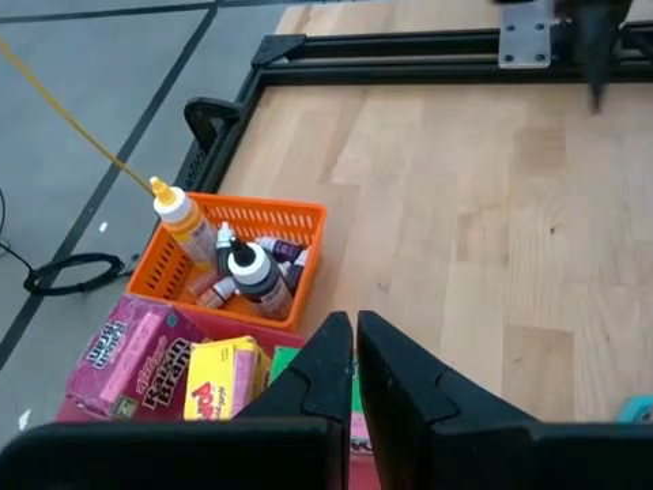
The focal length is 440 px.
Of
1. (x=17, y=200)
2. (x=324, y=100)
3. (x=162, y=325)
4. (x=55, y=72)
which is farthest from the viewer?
(x=55, y=72)

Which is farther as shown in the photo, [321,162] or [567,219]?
[321,162]

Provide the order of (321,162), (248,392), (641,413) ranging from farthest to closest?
(321,162)
(641,413)
(248,392)

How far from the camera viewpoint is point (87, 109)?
81.82 inches

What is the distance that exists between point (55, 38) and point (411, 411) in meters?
3.20

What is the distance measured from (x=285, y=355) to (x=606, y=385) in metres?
0.23

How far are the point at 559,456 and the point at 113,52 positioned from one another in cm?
276.6

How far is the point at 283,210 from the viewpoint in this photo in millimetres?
383

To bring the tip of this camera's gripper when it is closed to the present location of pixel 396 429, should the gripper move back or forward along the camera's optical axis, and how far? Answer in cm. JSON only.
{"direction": "back", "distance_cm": 3.8}

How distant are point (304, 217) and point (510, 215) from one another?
0.602 feet

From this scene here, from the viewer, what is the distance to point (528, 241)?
38.1 cm

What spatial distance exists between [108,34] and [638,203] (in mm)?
2793

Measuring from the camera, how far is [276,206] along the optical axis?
0.38 metres

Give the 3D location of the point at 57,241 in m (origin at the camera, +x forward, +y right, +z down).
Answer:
(1.650, -1.039, -0.013)

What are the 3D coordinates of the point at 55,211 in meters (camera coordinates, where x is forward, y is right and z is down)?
(1.743, -1.108, -0.136)

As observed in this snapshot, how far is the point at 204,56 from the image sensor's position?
2114 mm

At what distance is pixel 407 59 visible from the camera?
0.51 m

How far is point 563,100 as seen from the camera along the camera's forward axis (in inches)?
17.98

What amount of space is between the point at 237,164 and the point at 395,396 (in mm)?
454

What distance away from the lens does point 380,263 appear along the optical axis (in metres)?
0.40

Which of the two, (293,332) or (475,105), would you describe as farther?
(475,105)

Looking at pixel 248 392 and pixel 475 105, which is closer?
pixel 248 392

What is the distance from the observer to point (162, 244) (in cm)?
38.7

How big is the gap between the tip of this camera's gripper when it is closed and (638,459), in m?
0.08

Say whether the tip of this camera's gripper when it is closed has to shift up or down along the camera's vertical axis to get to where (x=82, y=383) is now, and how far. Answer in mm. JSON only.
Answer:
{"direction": "down", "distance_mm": 60}

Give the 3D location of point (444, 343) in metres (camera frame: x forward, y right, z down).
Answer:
(0.347, 0.091, 0.077)

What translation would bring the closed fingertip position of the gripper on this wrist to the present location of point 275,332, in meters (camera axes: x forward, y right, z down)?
(0.203, -0.042, 0.042)
